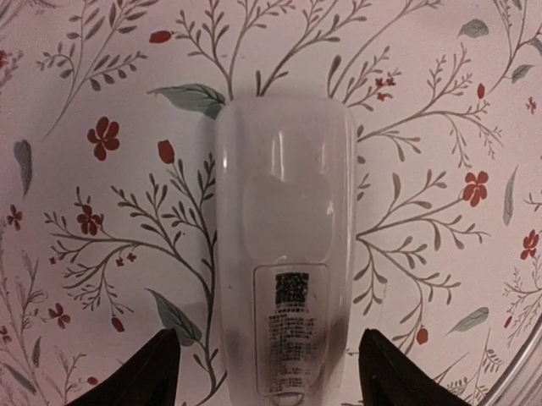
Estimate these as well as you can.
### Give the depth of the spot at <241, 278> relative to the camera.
9.3 cm.

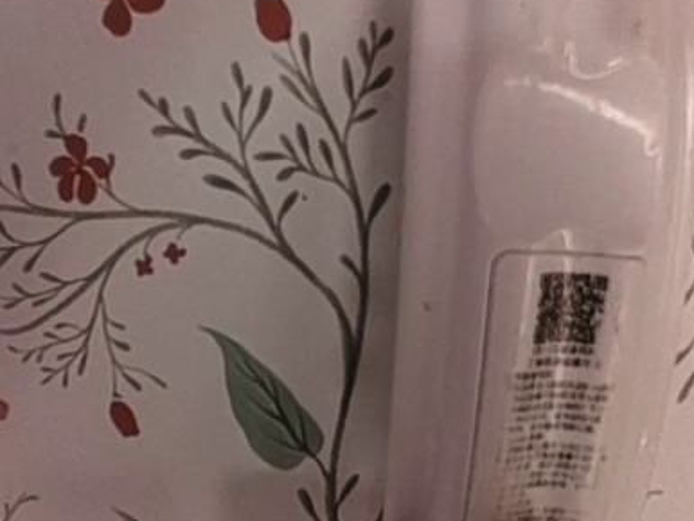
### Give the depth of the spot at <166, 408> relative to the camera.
11.6 cm.

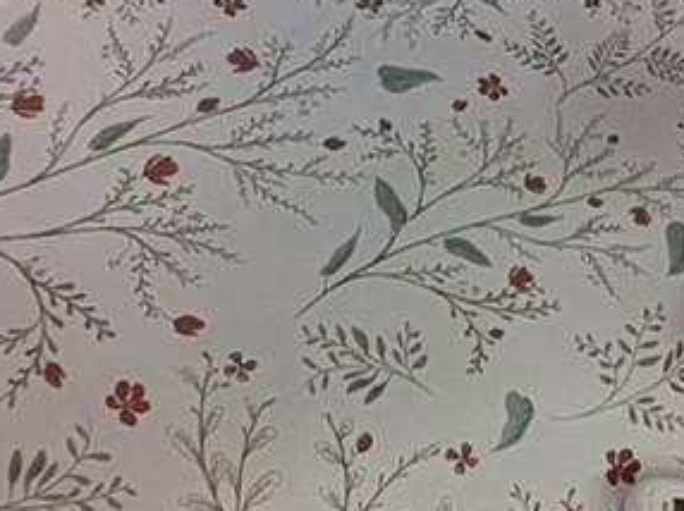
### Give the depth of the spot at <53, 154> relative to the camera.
34.8 cm.

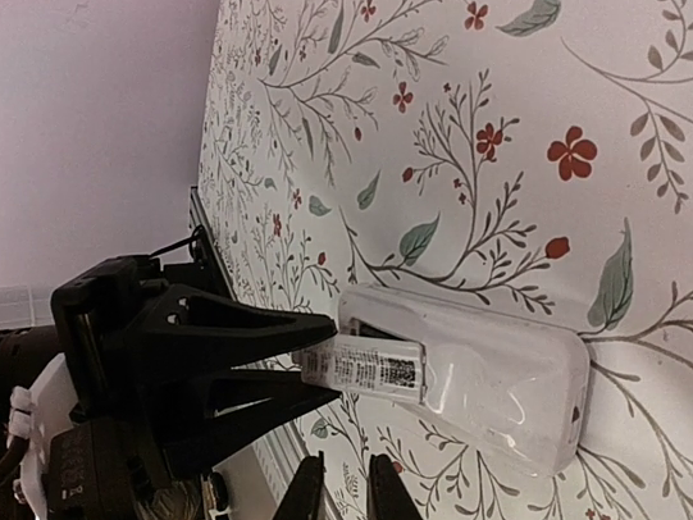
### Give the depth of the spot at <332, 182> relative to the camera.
25.5 cm.

